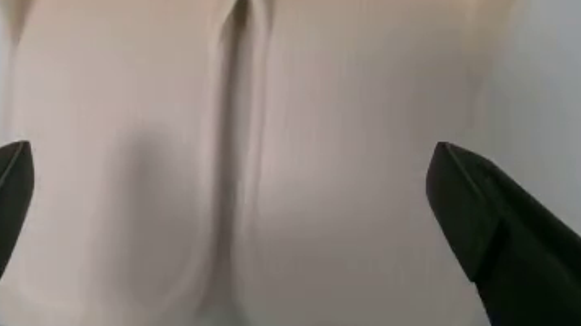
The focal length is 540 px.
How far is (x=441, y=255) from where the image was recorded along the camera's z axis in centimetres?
19.0

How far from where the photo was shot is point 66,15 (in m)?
0.20

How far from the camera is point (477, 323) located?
18.1 centimetres

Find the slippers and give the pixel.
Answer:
[356,155]

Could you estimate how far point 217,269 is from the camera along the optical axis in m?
0.18

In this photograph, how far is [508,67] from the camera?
235mm
